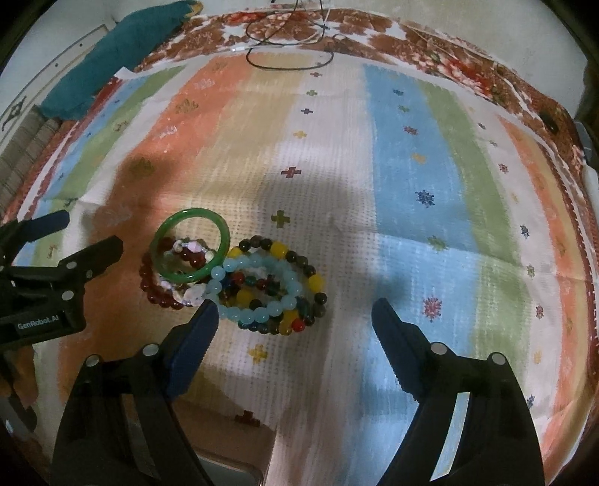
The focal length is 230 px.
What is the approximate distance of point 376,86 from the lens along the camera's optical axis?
30.1 cm

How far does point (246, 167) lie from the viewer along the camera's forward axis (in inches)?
8.80

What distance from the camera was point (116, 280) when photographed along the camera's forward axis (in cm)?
17.3

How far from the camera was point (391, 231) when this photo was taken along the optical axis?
0.613ft

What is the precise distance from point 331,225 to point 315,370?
0.12 metres

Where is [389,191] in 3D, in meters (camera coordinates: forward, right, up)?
(0.213, 0.090, 0.054)

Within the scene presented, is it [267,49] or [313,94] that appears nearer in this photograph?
[313,94]

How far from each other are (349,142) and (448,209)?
0.13 m

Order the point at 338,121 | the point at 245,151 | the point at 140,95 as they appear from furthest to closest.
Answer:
the point at 140,95, the point at 338,121, the point at 245,151

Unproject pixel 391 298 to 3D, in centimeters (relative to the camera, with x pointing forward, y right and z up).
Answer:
(16.8, 7.2, -4.2)

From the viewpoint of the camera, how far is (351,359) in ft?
0.50

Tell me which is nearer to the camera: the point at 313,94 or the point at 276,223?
the point at 276,223

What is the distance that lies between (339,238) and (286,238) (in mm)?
44

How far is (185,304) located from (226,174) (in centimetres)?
13.3

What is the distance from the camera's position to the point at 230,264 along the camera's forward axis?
0.18m

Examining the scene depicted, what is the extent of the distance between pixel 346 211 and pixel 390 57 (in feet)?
1.55

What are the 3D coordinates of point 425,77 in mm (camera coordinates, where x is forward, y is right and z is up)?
(345, 278, 368)

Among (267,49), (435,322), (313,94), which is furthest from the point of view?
(267,49)

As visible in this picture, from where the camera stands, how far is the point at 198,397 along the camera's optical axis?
0.14m

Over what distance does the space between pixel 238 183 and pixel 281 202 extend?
0.05 metres

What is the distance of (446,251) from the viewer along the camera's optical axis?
18.2 cm

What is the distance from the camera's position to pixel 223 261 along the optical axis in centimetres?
17.9

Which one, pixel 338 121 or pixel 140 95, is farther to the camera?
pixel 140 95
